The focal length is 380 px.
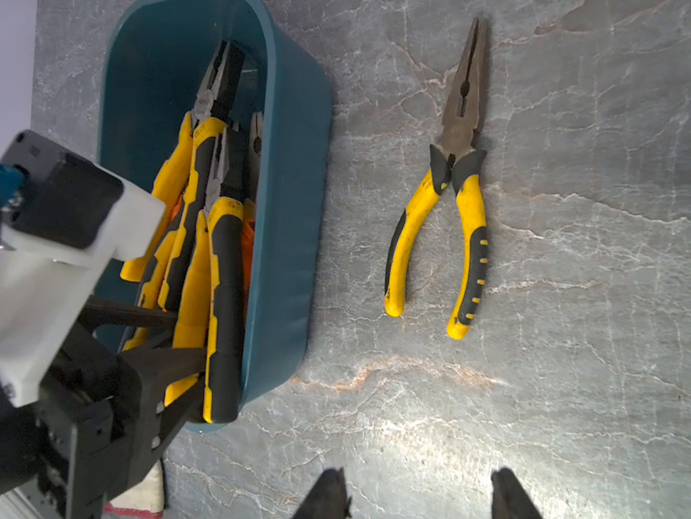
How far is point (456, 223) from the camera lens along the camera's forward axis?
220 millimetres

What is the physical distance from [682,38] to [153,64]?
1.082ft

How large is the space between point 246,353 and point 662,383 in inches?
8.55

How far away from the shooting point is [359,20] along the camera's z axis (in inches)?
10.20

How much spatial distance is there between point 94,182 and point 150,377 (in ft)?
0.283

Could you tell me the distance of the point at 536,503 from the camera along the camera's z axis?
7.56 inches

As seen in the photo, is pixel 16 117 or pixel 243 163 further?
pixel 16 117

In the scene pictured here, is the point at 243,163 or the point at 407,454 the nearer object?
the point at 407,454

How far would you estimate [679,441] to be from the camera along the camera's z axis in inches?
6.06

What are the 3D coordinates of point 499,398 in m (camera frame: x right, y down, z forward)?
(0.088, 0.074, 0.204)

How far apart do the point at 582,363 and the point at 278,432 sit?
0.225 meters

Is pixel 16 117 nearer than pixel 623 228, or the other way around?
pixel 623 228

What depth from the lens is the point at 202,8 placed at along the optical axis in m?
0.266

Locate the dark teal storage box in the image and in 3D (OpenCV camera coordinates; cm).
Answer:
(291,180), at (-3.0, -4.3, 24.0)

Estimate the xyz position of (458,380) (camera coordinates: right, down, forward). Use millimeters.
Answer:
(68, 67, 219)

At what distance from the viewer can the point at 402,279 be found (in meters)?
0.228

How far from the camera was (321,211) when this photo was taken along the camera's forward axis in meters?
0.278

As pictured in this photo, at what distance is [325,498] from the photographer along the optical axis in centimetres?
8.1
